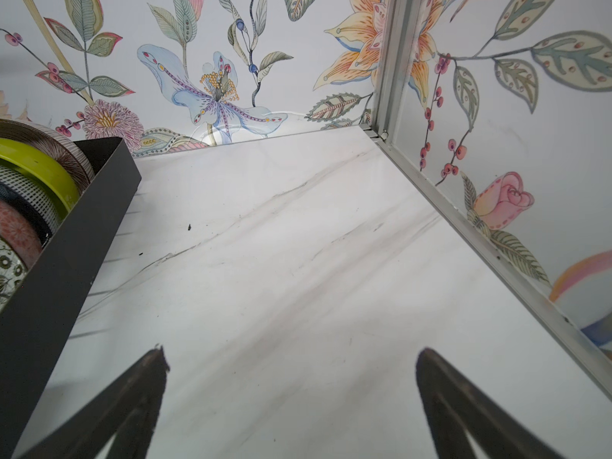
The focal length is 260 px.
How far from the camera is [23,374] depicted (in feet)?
0.438

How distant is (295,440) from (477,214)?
313 millimetres

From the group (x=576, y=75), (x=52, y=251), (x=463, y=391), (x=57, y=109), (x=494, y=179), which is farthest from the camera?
(x=57, y=109)

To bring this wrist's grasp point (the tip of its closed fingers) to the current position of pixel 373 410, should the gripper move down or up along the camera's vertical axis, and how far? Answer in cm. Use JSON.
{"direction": "down", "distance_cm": 5.7}

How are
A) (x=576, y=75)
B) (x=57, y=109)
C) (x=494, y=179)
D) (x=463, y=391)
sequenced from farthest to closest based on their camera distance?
(x=57, y=109)
(x=494, y=179)
(x=576, y=75)
(x=463, y=391)

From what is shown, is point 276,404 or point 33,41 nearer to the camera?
point 276,404

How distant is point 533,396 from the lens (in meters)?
0.173

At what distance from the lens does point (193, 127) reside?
17.13 inches

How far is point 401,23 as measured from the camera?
0.380 meters

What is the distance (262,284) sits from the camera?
0.744ft

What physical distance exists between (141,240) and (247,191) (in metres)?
0.128

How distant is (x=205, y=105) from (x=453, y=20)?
36.9 centimetres

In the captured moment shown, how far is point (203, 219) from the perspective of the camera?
0.285m

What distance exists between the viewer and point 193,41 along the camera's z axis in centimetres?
36.1

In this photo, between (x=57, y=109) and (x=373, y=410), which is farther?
(x=57, y=109)

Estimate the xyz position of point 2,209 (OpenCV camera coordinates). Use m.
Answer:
(-0.229, -0.014, 0.175)

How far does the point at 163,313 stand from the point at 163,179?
0.676 ft

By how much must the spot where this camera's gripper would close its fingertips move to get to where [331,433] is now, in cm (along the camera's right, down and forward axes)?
(2.2, 6.5, 6.2)

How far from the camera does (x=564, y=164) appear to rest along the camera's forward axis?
0.239 metres

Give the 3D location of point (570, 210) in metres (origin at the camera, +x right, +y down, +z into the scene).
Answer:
(0.228, -0.016, 0.242)

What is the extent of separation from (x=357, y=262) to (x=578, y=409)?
0.153 metres

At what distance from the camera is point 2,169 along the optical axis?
0.178 meters

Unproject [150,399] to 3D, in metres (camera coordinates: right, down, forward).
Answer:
(-0.052, 0.053, 0.084)

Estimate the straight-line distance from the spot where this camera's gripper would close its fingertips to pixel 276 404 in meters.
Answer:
0.091

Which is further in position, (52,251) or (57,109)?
(57,109)

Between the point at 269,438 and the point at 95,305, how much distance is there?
178 mm

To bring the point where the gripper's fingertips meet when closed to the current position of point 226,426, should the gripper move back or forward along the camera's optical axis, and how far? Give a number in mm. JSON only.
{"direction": "forward", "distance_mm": 62}
